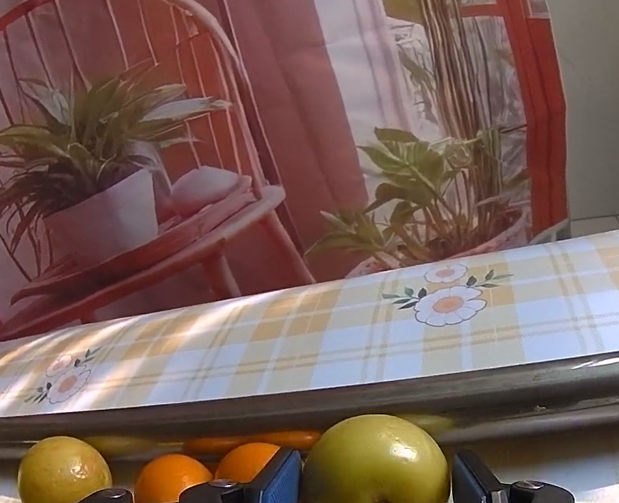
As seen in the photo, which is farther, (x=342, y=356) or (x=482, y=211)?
(x=482, y=211)

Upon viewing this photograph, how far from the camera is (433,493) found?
4.75 inches

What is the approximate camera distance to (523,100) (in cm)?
73.2

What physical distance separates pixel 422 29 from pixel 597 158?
0.700m

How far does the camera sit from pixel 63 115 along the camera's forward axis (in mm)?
535

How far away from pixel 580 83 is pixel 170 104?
92.8 centimetres

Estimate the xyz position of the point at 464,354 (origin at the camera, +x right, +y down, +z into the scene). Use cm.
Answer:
(7.3, 4.8, 23.1)

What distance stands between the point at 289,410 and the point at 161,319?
21.4cm

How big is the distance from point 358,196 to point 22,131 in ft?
1.489

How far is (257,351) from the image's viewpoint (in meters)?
0.292

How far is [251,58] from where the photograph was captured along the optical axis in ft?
1.962

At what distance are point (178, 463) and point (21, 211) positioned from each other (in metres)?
0.492

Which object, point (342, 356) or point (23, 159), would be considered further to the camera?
point (23, 159)

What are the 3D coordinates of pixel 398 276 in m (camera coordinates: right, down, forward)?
(0.056, 0.016, 0.321)

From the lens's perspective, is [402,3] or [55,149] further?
[402,3]

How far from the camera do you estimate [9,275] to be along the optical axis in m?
0.571

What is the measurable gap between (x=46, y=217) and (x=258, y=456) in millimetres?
507

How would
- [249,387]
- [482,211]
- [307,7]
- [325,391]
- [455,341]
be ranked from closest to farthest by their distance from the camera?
[325,391]
[455,341]
[249,387]
[307,7]
[482,211]

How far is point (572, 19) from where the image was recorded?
97.2 centimetres

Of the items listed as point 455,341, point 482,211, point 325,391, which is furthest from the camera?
point 482,211

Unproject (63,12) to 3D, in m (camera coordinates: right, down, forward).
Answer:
(-0.286, -0.282, 0.492)

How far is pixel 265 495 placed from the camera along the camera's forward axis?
0.102 meters

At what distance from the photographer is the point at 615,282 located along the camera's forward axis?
0.786 ft
